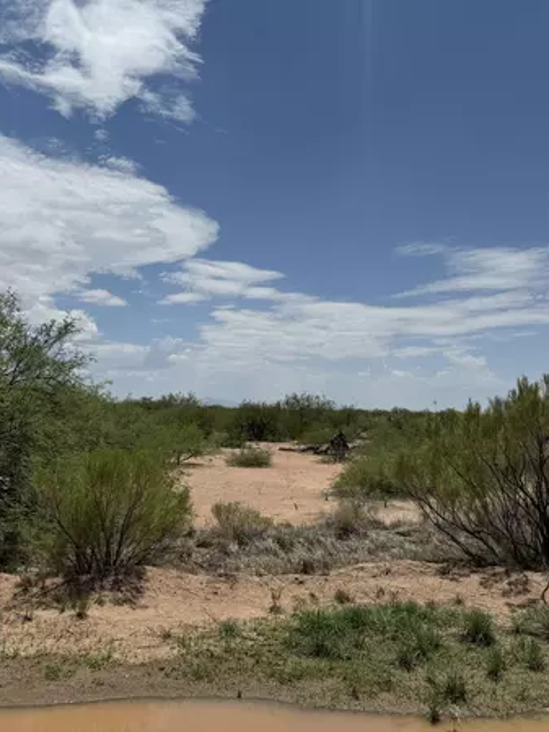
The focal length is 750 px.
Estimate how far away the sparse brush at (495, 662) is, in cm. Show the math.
Edge pixels: (496, 646), (496, 681)
True size across the view ~ 33.7 cm
Size in pixels = 681 - 646 = 35 px
Distance from the camera = focal length * true size / size in pixels = 750 * 33.7 / 35 = 722.1 cm
